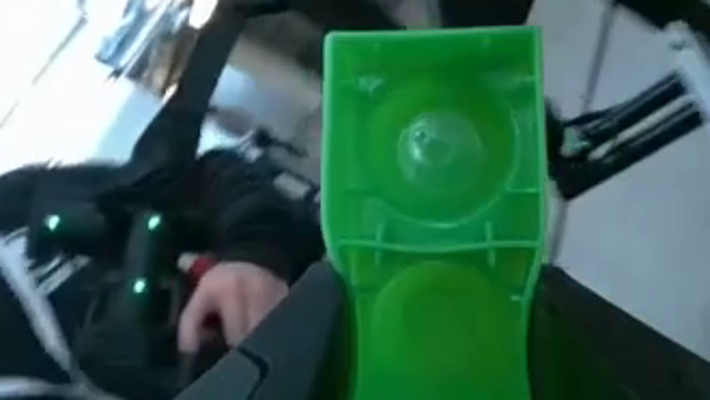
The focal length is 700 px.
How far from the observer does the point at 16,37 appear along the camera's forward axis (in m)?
2.876

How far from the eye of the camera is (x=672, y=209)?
622mm

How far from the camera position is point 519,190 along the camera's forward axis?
99mm

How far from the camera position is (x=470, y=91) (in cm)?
9.9

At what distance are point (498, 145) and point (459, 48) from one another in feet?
0.049

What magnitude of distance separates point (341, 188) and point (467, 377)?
1.28 inches

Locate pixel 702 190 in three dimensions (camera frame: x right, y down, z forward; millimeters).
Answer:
(303, -9, 595)

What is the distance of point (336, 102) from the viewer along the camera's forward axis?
0.332 ft

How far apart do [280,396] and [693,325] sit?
1.776 feet

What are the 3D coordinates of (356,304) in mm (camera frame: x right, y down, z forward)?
(0, 13, 89)

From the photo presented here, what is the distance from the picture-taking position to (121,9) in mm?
3249

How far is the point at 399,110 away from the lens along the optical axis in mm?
100

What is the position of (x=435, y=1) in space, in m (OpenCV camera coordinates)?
(0.014, -0.036, 0.123)

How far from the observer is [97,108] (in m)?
3.151

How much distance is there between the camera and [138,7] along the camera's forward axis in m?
3.300
